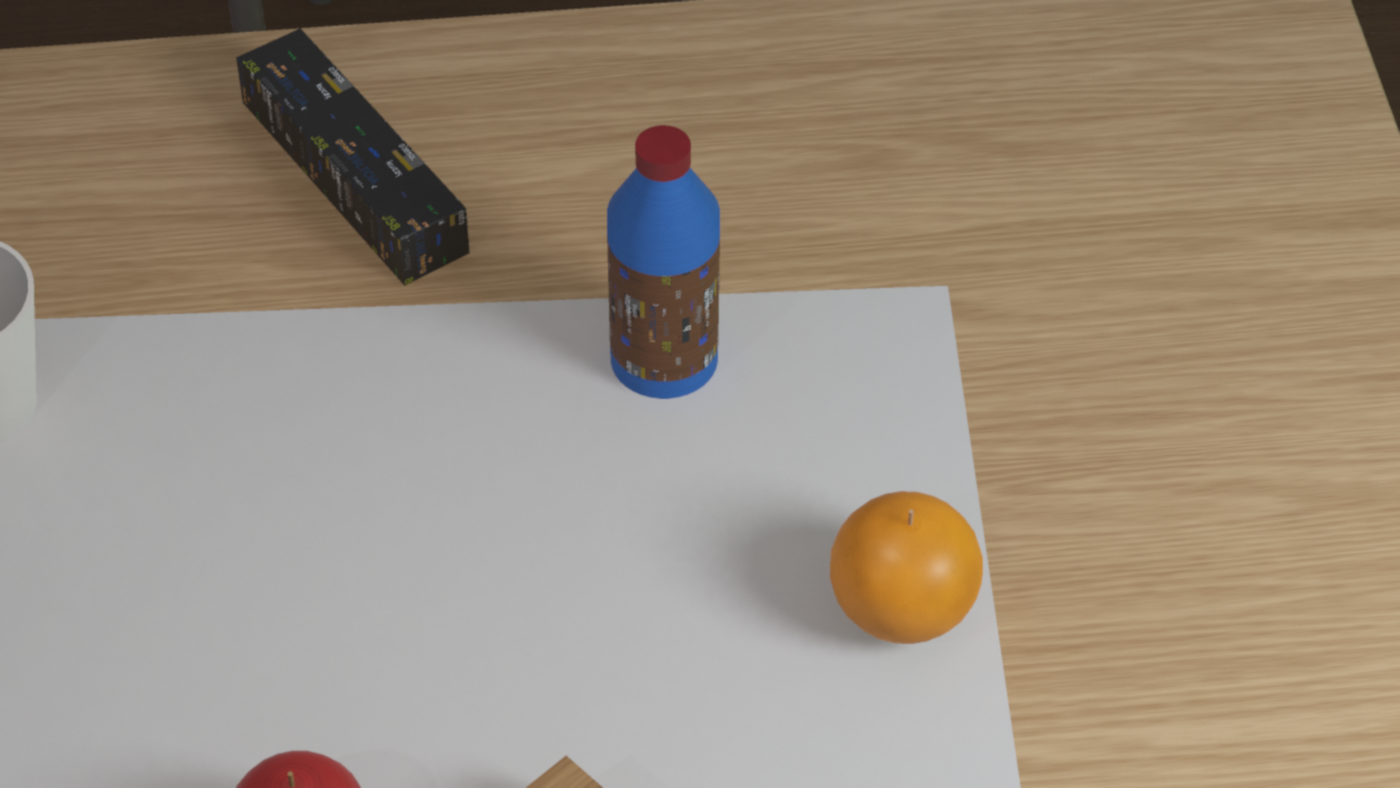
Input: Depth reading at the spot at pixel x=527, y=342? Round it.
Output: 1.8 m
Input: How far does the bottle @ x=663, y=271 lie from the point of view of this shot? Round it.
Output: 1.7 m
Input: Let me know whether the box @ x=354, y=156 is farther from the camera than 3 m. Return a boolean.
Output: false
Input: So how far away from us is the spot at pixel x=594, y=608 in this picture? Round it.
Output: 1.7 m
